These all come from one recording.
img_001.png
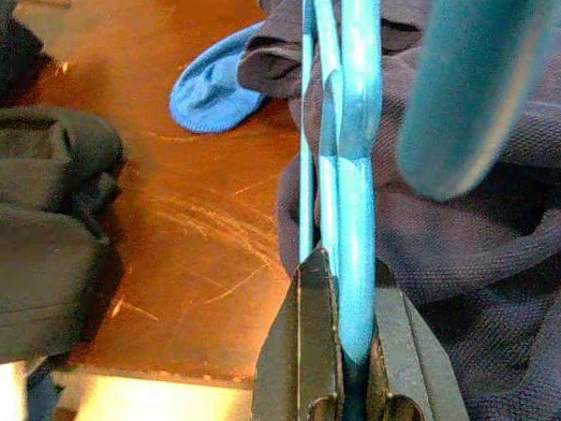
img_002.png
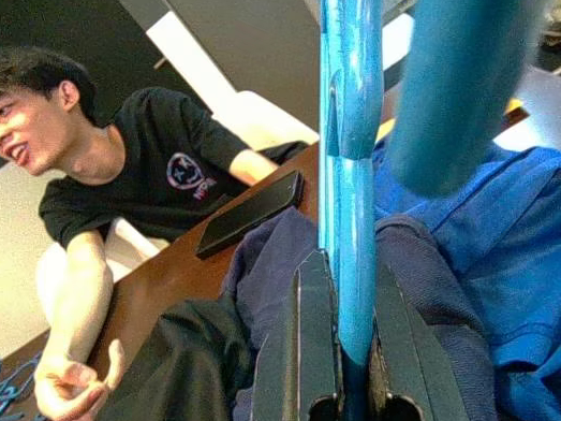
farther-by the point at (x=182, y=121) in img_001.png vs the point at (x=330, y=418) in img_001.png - 9.5 inches.
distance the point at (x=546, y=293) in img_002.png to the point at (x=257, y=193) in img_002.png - 18.0 inches.
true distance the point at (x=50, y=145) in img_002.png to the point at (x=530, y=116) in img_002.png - 31.0 inches.
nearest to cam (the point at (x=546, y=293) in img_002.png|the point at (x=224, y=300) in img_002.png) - The point at (x=546, y=293) in img_002.png.
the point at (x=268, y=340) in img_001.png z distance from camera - 3.0 inches.
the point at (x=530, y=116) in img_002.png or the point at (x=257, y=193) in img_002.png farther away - The point at (x=257, y=193) in img_002.png.
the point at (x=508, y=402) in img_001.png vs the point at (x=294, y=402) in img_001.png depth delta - 2.1 inches.
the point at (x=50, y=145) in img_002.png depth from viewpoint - 32.1 inches.
